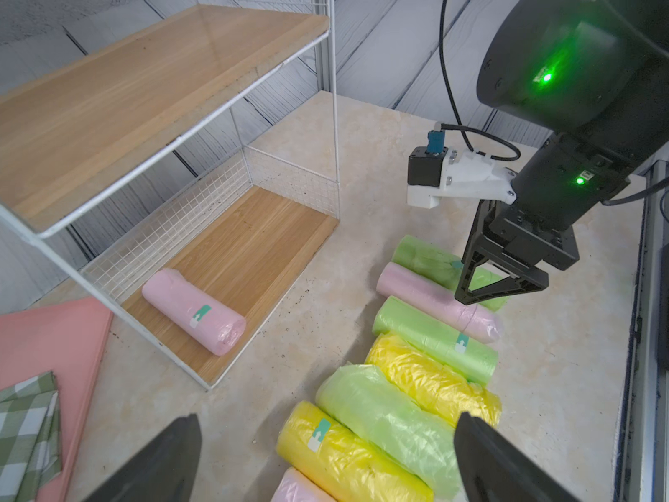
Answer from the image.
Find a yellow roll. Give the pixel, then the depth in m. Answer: (342, 452), 0.237 meters
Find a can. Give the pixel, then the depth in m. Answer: I'd need a view that shows the can, and this one doesn't.
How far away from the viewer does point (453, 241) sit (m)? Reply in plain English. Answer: The distance from the camera to point (453, 241) comes out to 0.443 meters.
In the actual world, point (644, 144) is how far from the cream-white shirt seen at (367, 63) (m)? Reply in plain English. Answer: I can't tell, because I don't see any cream-white shirt.
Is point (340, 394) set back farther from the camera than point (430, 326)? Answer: nope
